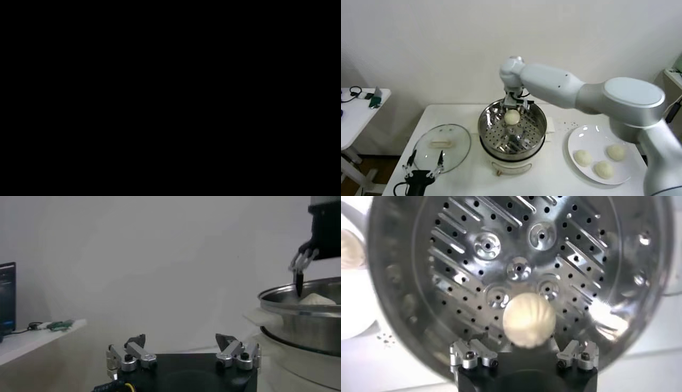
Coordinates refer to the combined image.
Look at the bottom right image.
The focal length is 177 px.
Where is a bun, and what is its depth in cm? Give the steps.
Location: (529, 320)
Edges: (525, 347), (533, 293)
Apparent span = sqrt((533 - 525)^2 + (347 - 293)^2) = 55 px
Real span ≈ 7.4 cm
Distance from the camera = focal length * real span / apparent span = 177 * 7.4 / 55 = 23.8 cm
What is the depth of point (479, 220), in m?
0.220
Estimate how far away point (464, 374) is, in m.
0.136
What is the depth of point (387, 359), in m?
0.452
